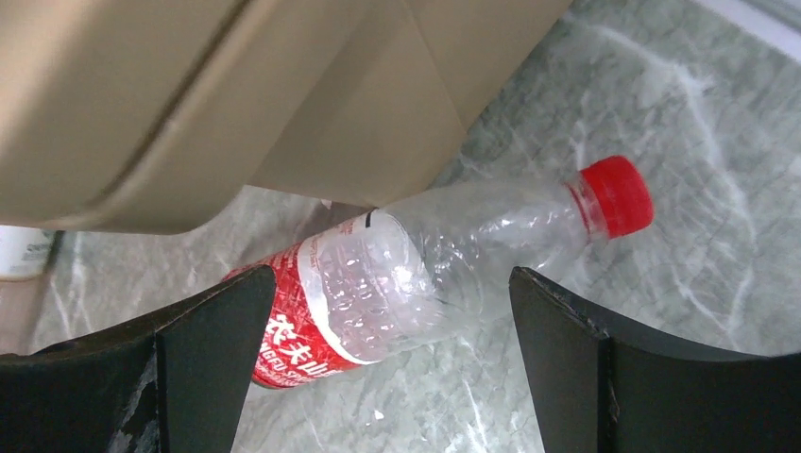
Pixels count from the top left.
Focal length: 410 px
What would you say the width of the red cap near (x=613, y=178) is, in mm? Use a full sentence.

The real width of the red cap near (x=613, y=178) is roughly 19 mm.

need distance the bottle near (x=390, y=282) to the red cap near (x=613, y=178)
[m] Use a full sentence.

The distance of the bottle near (x=390, y=282) from the red cap near (x=613, y=178) is about 0.095 m.

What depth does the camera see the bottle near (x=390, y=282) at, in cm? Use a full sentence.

From where the picture was taken, the bottle near (x=390, y=282) is about 15.3 cm away.

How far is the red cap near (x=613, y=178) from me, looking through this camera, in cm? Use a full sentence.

The red cap near (x=613, y=178) lies at roughly 15.9 cm from the camera.

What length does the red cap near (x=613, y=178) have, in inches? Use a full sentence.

Based on the photo, the length of the red cap near (x=613, y=178) is estimated at 1.2 in.

